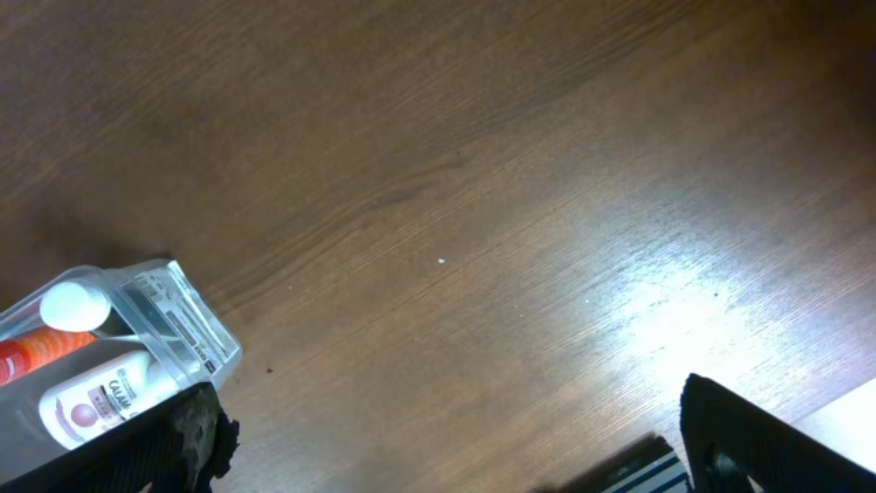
[request] The gripper must shift which way to line up with the bottle at (x=104, y=396), left or right? Return JSON.
[reply] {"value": "left"}
[request] 27 cm forward along the gripper axis — would that still leave it short of the bottle at (x=104, y=396)? Return JSON.
[reply] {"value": false}
